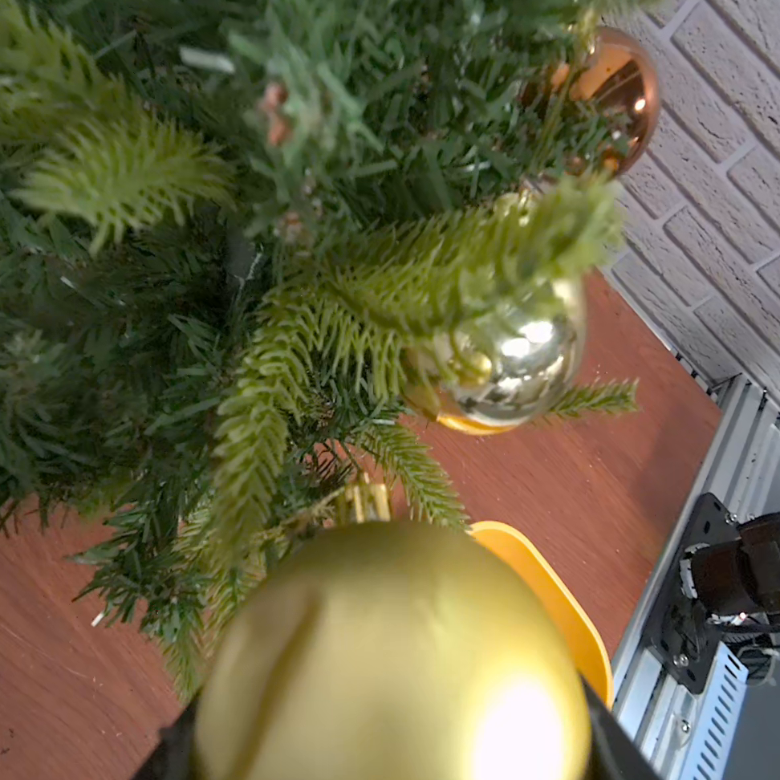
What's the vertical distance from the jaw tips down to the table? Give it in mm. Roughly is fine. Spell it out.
three hundred eleven millimetres

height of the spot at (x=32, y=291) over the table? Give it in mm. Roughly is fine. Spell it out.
two hundred forty-five millimetres

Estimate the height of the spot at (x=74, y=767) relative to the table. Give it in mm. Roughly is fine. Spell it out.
zero millimetres

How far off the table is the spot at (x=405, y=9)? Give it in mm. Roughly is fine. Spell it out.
three hundred fifty-three millimetres

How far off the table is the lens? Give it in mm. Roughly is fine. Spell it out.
four hundred nine millimetres

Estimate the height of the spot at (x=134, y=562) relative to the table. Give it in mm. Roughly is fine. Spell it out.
one hundred eighty-eight millimetres

